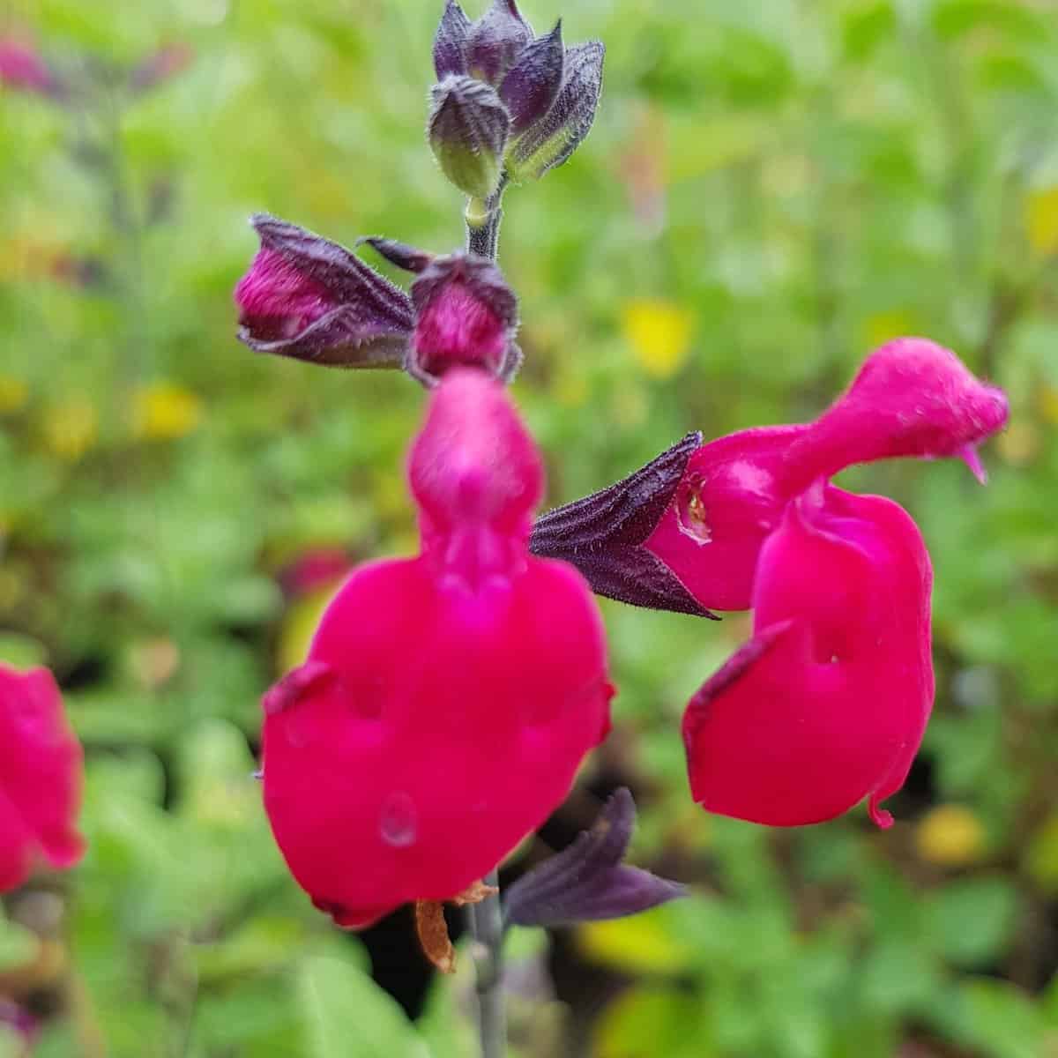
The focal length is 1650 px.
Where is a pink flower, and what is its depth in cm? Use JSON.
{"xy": [440, 682], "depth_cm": 7.1}
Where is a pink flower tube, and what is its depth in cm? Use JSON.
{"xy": [809, 451], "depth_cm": 8.7}
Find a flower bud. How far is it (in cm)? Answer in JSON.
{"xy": [319, 302], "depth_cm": 8.7}
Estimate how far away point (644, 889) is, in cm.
9.7
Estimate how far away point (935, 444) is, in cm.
9.0
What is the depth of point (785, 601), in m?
0.079
